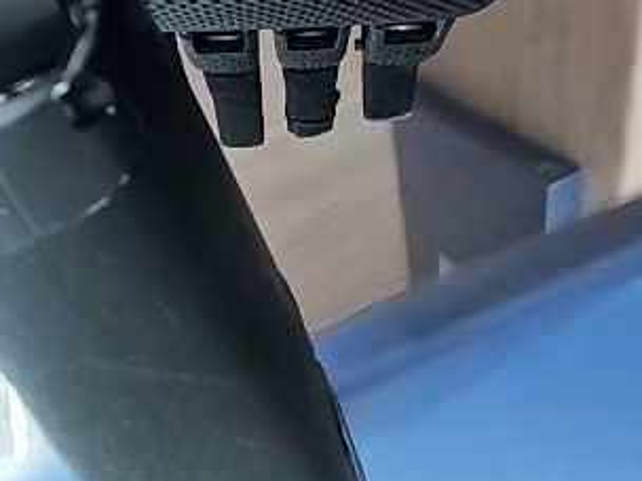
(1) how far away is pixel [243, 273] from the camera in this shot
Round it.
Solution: 7 centimetres
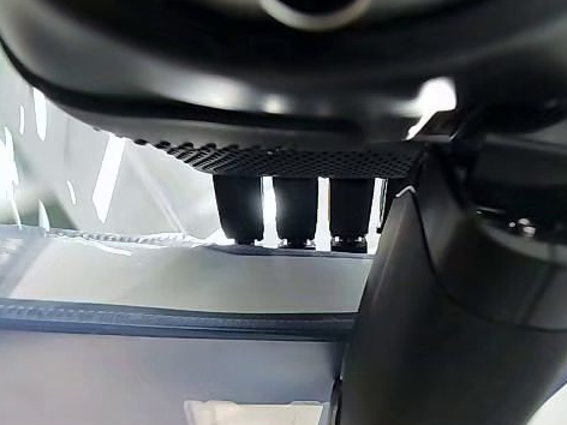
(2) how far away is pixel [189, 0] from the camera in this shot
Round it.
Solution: 5 centimetres
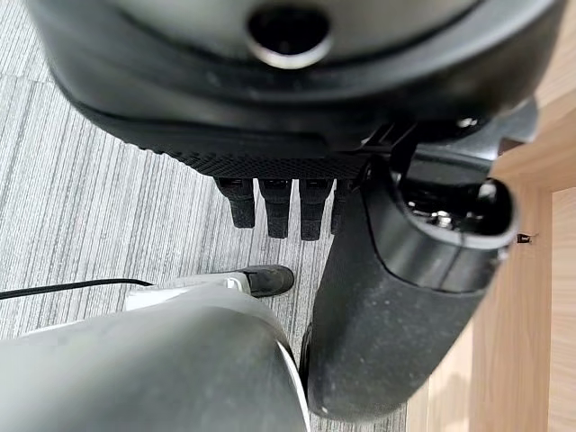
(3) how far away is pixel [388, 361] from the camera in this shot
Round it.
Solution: 7 centimetres
